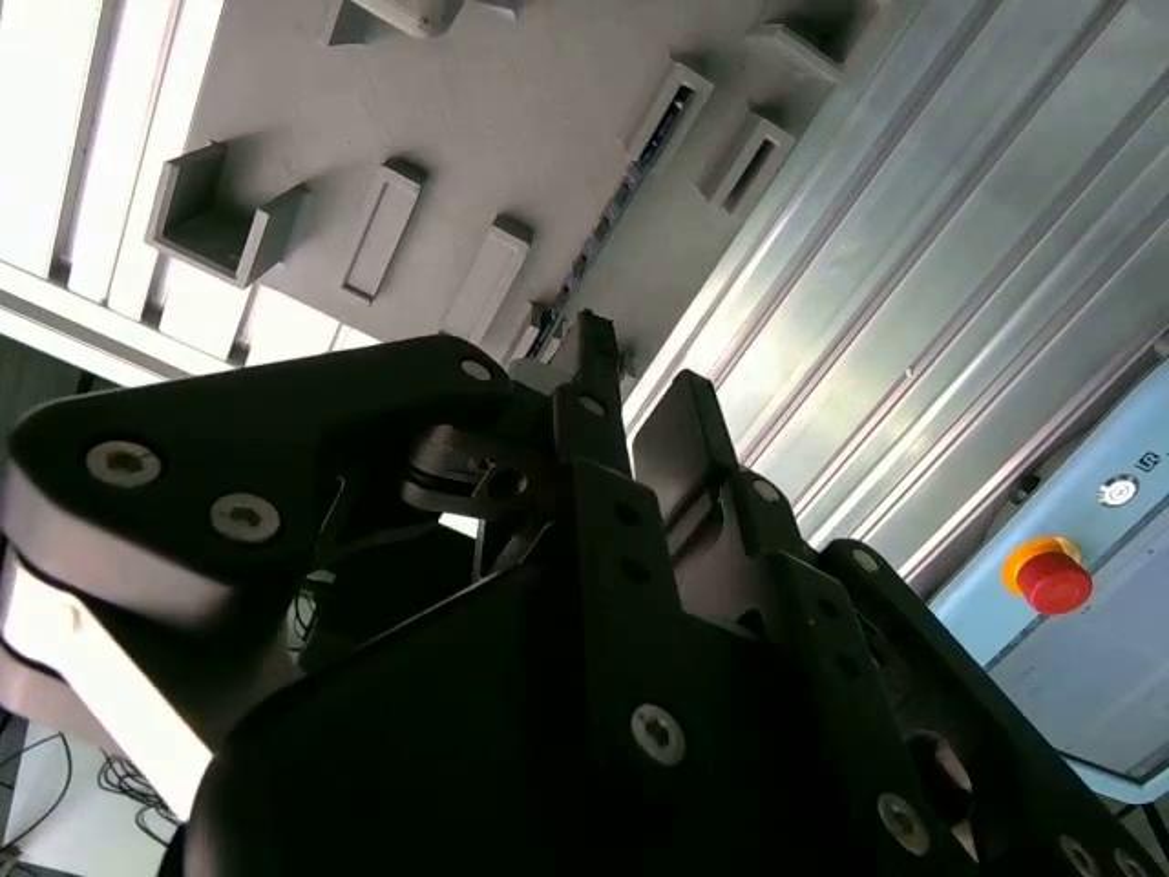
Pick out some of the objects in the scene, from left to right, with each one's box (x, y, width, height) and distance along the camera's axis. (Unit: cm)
gray plastic block: [148, 143, 159, 146]; 27.6 cm
gray plastic block: [342, 159, 84, 142]; 28.1 cm
gray plastic block: [444, 216, 89, 129]; 29.2 cm
gray plastic block: [488, 301, 62, 64]; 29.9 cm
gray plastic block: [627, 60, 87, 110]; 24.6 cm
gray plastic block: [701, 113, 94, 103]; 26.4 cm
gray plastic block: [749, 24, 93, 60]; 22.8 cm
blue control panel: [932, 364, 237, 440]; 39.3 cm
red emergency stop button: [1003, 537, 89, 79]; 32.9 cm

